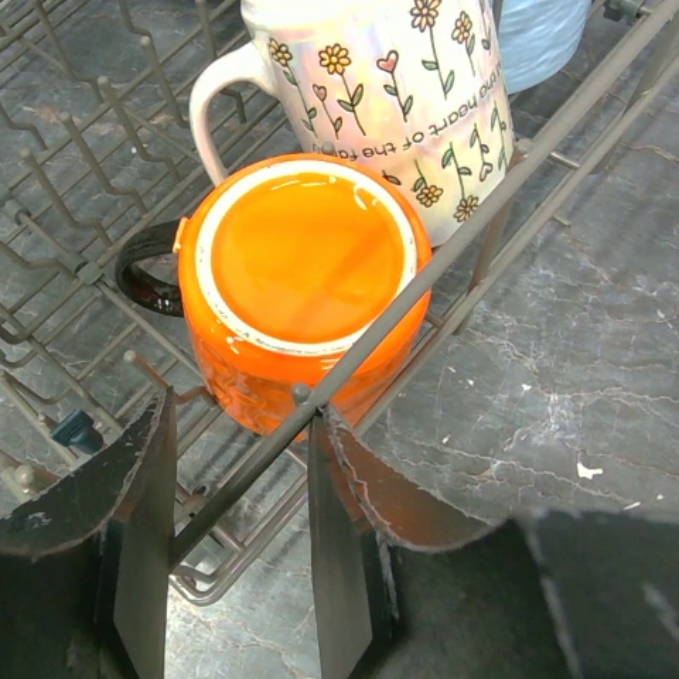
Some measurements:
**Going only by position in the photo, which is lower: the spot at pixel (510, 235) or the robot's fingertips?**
In the photo, the robot's fingertips appear lower than the spot at pixel (510, 235).

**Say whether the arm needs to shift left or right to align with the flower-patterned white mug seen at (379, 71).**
right

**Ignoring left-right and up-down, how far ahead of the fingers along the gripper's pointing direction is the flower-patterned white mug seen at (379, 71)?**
I'd say 12.9 centimeters.

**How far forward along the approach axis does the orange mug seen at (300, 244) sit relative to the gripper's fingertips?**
6.9 centimeters ahead.

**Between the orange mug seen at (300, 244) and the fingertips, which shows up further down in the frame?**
In the frame, the fingertips appear further down.

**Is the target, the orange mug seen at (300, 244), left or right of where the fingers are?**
The orange mug seen at (300, 244)? right.

